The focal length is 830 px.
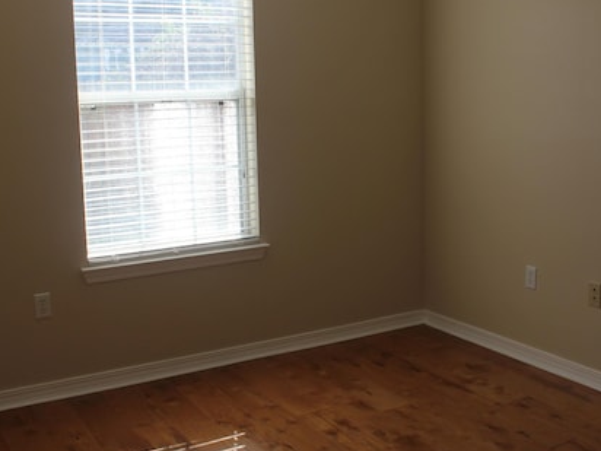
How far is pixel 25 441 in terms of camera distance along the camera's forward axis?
128 inches

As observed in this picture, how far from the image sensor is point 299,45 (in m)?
4.08

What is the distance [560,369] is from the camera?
3.80 meters

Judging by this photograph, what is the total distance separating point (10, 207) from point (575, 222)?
2.43 m

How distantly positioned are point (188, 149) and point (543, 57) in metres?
1.67

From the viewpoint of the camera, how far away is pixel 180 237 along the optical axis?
392 centimetres

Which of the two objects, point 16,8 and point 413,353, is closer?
point 16,8

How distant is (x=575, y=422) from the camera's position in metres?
3.28

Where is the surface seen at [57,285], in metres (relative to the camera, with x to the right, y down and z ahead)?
(-1.06, 0.26, 3.65)

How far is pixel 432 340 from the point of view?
14.3 ft

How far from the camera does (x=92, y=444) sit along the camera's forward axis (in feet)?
10.6

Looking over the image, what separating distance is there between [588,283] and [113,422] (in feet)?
6.93

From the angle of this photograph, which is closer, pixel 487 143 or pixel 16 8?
pixel 16 8

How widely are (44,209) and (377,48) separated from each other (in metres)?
1.87

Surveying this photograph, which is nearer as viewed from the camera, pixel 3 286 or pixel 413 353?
pixel 3 286

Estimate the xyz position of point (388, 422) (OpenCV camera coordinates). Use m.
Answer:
(0.36, 0.79, 3.36)

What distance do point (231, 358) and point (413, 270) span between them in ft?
3.87

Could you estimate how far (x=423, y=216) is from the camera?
4.61 meters

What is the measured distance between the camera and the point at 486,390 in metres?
3.66

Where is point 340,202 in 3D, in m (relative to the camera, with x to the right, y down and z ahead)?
(0.21, -0.12, 4.33)

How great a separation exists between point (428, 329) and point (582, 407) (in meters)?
1.25
